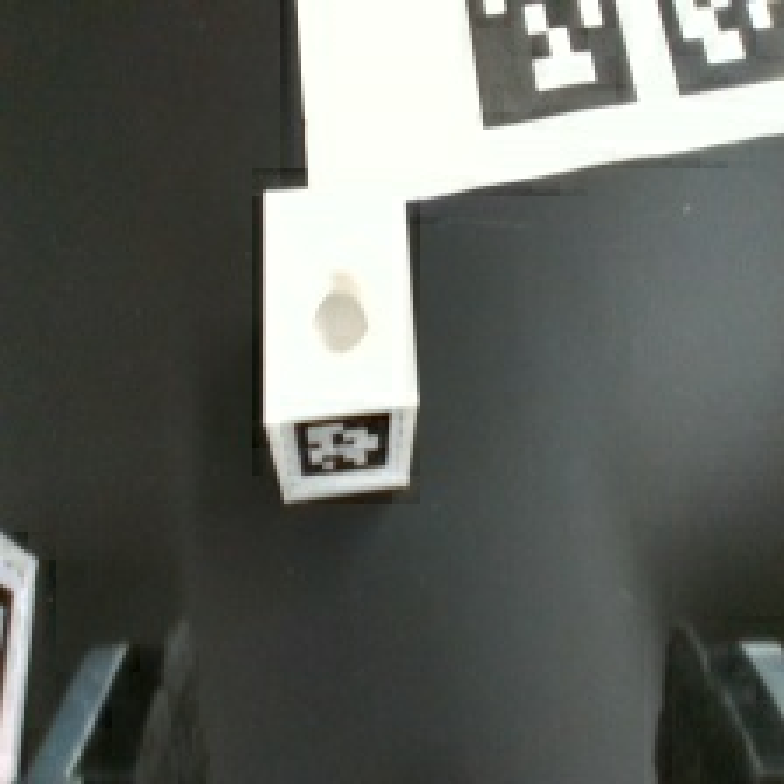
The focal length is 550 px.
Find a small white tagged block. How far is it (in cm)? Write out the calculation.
Location: (341, 397)
Edge pixels: (264, 346), (411, 346)
Span in the image = 411 − 264 = 147 px
Physical span ≈ 2.9 cm
Distance = focal length × physical span / span in the image = 550 × 2.9 / 147 = 10.9 cm
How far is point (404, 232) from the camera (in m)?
0.118
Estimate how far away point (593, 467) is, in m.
0.139
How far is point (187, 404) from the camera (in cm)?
13.9
